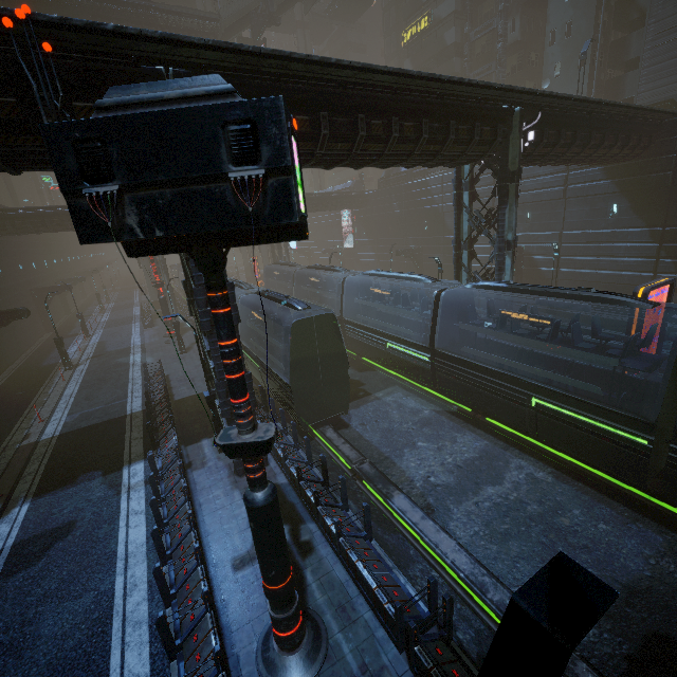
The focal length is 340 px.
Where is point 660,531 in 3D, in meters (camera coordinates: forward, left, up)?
(9.58, -9.11, -5.46)

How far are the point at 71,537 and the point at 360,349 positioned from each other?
16019mm

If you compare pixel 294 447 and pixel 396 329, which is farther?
pixel 396 329

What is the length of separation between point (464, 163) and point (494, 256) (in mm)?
4456

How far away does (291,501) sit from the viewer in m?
10.6

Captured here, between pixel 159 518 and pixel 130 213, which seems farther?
pixel 159 518

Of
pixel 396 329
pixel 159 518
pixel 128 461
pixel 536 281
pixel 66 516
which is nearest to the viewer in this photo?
pixel 159 518

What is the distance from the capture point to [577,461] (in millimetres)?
12141

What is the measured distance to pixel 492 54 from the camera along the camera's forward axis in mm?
39281

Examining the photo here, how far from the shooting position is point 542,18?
37.7 metres

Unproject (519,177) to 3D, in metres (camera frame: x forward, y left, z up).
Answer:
(15.44, -8.27, 7.36)

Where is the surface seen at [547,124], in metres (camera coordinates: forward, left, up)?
(15.08, -9.31, 9.54)

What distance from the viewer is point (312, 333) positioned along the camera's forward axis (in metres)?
13.6

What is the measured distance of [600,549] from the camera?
364 inches

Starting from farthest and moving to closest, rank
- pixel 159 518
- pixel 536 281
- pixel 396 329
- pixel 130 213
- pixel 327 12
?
1. pixel 327 12
2. pixel 536 281
3. pixel 396 329
4. pixel 159 518
5. pixel 130 213

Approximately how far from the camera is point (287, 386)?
46.7ft

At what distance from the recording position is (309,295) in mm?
29969

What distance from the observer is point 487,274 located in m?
18.0

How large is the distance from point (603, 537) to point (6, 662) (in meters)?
14.7

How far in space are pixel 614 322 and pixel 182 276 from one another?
159ft

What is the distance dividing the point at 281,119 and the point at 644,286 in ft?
47.2

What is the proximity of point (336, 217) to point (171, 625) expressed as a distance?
52509 millimetres

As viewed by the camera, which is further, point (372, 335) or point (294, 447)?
point (372, 335)
